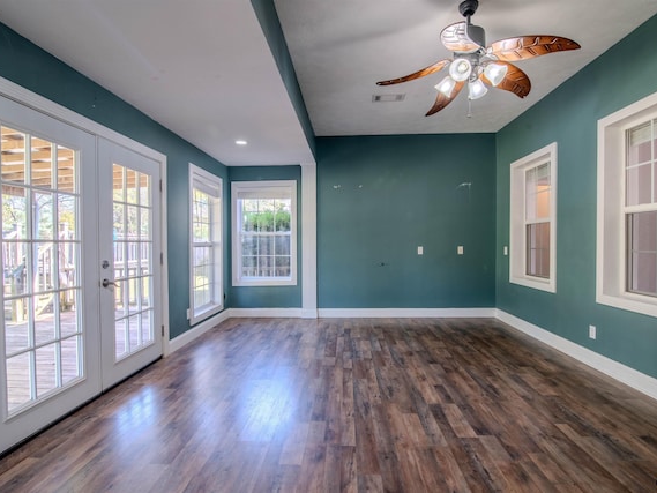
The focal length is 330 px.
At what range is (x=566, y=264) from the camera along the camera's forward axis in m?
3.55

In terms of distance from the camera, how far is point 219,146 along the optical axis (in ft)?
13.9

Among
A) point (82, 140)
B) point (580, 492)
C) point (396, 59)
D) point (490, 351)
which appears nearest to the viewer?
point (580, 492)

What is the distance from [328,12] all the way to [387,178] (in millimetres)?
3081

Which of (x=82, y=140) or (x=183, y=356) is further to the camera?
(x=183, y=356)

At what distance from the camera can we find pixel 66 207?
2.40 meters

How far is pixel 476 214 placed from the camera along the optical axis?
17.0ft

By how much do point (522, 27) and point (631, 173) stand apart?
1636 millimetres

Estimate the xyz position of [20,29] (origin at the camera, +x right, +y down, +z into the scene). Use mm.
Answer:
(-1801, -1271, 1962)

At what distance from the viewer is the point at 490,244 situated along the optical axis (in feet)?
16.9

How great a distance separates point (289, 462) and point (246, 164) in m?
4.41

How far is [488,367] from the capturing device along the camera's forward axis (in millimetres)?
3158

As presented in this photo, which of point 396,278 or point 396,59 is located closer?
point 396,59

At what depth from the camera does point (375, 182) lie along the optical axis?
17.3 feet

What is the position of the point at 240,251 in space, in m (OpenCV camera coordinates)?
(-1.45, 0.08, 5.50)

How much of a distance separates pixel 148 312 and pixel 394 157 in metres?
4.03

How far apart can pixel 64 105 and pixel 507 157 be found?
5.16m

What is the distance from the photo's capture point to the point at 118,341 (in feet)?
9.71

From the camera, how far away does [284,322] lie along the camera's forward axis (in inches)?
198

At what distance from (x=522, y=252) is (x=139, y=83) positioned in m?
4.89

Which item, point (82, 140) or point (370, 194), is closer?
point (82, 140)

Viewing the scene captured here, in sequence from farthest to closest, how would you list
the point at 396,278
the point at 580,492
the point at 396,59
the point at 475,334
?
the point at 396,278 → the point at 475,334 → the point at 396,59 → the point at 580,492

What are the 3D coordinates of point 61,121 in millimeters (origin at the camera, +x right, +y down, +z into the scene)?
(-1869, -876, 2348)
